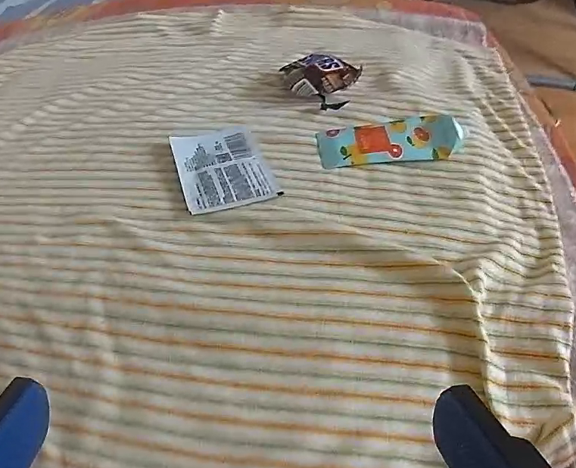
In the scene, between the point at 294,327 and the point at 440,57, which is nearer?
the point at 294,327

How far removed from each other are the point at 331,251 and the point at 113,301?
0.123 metres

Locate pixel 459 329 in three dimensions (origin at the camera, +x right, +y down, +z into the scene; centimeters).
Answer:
(8.9, 4.8, 22.5)

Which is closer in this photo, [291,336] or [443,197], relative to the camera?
[291,336]

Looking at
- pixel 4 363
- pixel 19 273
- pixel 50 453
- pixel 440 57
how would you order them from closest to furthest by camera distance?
pixel 50 453 < pixel 4 363 < pixel 19 273 < pixel 440 57

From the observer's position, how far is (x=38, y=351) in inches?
8.58

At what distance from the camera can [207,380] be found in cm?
21.2

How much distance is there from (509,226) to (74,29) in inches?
20.17

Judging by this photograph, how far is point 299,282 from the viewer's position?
24.7cm

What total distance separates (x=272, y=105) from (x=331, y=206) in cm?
11.7

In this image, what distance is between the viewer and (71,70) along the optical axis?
0.420 meters

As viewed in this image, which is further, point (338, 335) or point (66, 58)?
point (66, 58)

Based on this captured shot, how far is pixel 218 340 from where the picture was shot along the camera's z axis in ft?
0.739

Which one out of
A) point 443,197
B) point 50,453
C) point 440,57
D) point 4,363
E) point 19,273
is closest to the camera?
point 50,453

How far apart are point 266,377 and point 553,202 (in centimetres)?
23.8

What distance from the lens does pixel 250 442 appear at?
19.2 centimetres

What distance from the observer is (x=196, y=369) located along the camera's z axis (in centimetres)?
21.5

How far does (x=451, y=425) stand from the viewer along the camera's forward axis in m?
0.098

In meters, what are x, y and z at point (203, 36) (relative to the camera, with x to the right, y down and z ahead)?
(-0.084, -0.206, 0.450)

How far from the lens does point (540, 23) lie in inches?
52.10

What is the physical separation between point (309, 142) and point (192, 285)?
0.141m

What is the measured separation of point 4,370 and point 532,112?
451 millimetres

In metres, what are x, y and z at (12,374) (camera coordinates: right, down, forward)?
(-0.145, 0.075, 0.208)
